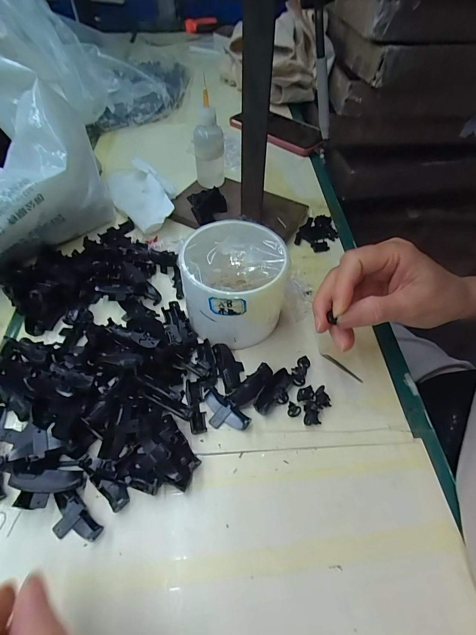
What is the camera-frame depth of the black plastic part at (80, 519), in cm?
20.6
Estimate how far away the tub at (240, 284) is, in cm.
28.3
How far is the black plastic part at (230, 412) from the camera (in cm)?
25.0
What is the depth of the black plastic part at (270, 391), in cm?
26.2
